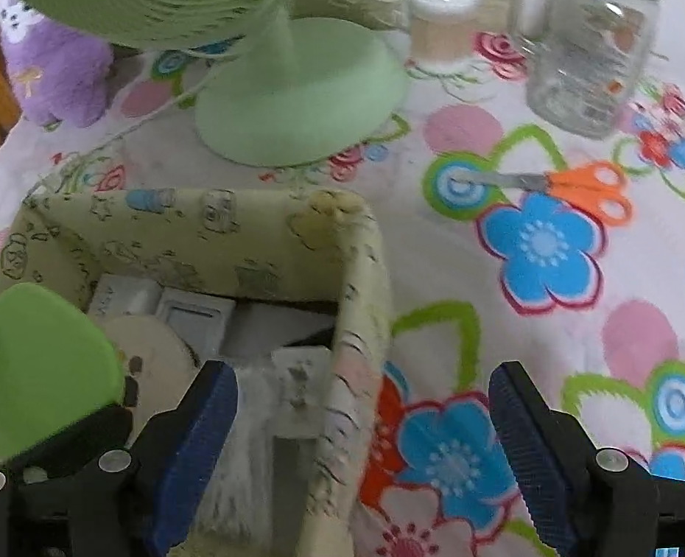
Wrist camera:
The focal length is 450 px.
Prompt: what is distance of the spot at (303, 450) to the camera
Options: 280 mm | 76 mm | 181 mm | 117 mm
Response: 181 mm

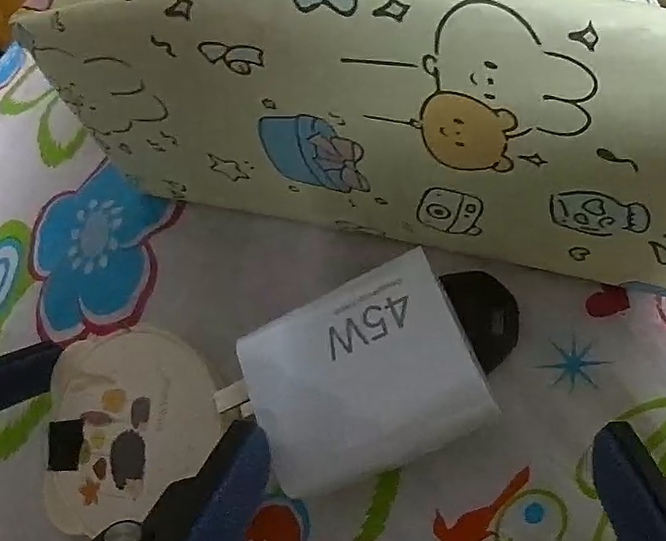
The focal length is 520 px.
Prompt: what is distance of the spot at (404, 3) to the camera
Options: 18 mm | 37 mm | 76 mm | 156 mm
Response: 76 mm

